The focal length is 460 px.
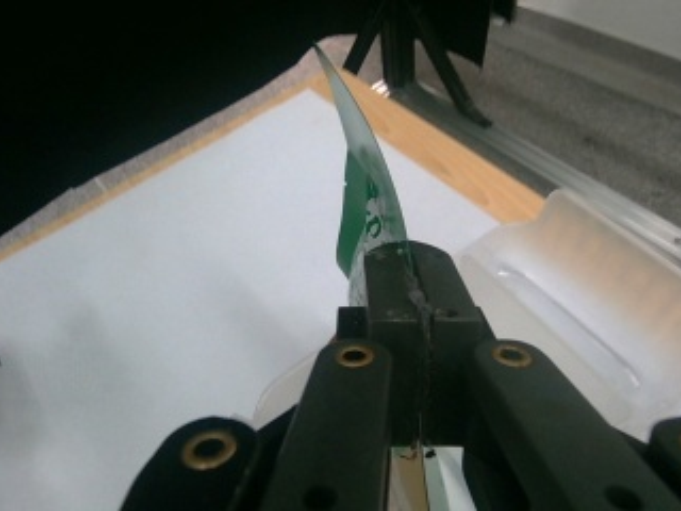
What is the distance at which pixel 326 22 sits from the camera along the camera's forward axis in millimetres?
1465

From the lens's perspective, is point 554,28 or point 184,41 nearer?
point 184,41

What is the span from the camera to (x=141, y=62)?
118.9 centimetres

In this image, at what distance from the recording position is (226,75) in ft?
4.474

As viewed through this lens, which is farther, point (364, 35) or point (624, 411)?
point (364, 35)

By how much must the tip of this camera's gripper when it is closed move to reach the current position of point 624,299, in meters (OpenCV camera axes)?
(0.163, 0.021, 0.167)

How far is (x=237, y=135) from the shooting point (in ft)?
1.642

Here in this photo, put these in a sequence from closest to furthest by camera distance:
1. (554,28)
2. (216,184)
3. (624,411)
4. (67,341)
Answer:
(624,411)
(67,341)
(216,184)
(554,28)

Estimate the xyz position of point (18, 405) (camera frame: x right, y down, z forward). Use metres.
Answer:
(-0.238, 0.111, 0.353)

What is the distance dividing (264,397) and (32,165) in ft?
3.940

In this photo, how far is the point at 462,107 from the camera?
145.9 cm

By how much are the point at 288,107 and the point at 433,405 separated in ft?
1.580

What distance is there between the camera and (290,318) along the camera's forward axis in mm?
360

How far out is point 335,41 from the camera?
1.642 meters

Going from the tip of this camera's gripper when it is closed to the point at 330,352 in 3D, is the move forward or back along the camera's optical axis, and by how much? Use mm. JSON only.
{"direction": "back", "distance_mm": 39}

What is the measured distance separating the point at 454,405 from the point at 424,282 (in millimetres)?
25

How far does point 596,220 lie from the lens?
0.267 metres

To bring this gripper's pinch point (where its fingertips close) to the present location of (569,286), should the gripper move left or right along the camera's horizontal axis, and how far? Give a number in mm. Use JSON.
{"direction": "right", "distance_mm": 144}

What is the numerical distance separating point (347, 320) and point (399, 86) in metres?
1.651

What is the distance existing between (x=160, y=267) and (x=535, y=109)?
1412 mm

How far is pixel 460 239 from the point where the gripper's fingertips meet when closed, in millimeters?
285

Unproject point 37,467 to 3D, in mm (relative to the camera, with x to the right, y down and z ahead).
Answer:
(-205, 144, 323)

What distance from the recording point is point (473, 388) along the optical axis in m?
0.068

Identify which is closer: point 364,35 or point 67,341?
point 67,341

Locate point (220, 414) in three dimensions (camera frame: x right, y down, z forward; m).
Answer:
(-0.083, 0.110, 0.325)

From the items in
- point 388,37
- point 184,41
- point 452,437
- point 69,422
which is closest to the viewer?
point 452,437

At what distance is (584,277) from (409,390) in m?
0.264
